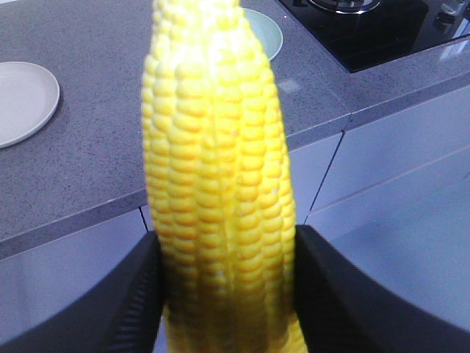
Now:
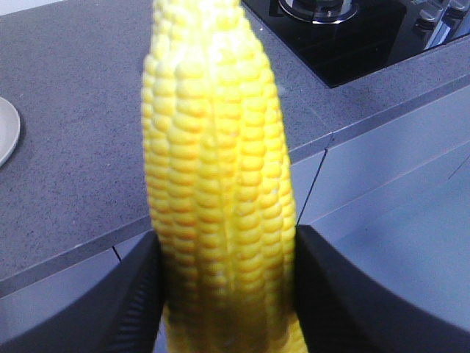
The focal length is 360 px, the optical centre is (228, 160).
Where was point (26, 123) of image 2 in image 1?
[63, 91]
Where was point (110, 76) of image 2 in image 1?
[141, 54]
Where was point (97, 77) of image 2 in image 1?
[129, 54]
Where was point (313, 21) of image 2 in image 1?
[337, 11]
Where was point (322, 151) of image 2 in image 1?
[340, 132]
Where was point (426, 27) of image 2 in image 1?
[447, 20]
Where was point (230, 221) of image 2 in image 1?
moved
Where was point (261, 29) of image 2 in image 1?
[285, 16]
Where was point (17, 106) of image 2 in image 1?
[56, 76]
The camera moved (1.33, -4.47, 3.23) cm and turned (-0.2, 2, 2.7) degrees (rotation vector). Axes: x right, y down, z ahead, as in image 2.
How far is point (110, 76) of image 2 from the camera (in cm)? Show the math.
Match in image 1: (141, 54)
Lens distortion: small
Without the rotation = (141, 54) rotated by (0.2, -2, -2.7) degrees = (122, 56)
Disparity in y = 56 - 76 = -20 px
Pixels from centre = 56 - 160 = -104 px
Depth = (focal length * move down - pixels from centre * move ahead) / disparity = (360 * (-4.47) - (-104) * 3.23) / (-20) = (-1609.2 - (-335.92)) / (-20) = -1273.28 / (-20) = 63.7 cm
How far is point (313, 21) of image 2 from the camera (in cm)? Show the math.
Match in image 1: (337, 11)
Lens distortion: small
Without the rotation = (337, 11) rotated by (0.2, -2, -2.7) degrees = (316, 6)
Disparity in y = 6 - 21 = -15 px
Pixels from centre = 6 - 160 = -154 px
Depth = (focal length * move down - pixels from centre * move ahead) / disparity = (360 * (-4.47) - (-154) * 3.23) / (-15) = (-1609.2 - (-497.42)) / (-15) = -1111.78 / (-15) = 74.1 cm
